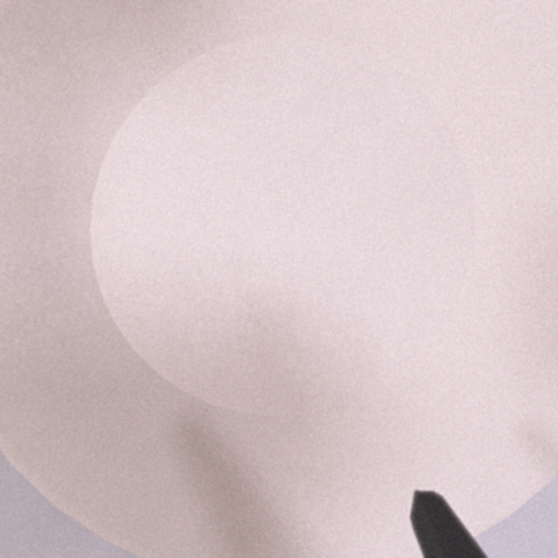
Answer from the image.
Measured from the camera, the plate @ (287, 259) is 8.5 inches away.
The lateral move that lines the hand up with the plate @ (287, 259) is 1.4 inches right.
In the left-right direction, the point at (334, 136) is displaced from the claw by 1.8 inches right.
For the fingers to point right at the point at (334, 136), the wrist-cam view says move up.
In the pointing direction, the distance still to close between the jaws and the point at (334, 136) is 4.3 inches.
